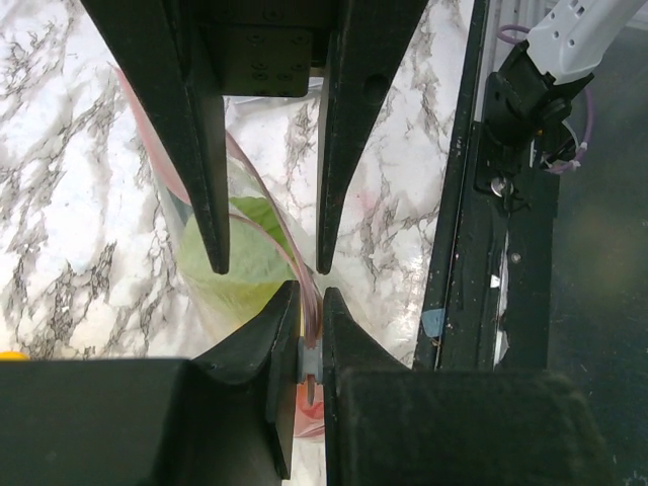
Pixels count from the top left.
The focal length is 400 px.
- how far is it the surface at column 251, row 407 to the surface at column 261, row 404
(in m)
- 0.009 m
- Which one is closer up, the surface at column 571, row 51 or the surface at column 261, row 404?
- the surface at column 261, row 404
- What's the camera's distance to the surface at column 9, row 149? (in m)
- 0.504 m
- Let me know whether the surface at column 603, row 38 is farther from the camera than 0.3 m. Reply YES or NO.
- YES
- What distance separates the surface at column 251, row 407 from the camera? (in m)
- 0.063 m
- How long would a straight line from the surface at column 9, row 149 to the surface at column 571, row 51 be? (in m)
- 0.654 m
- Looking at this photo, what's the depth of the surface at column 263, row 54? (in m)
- 0.139 m
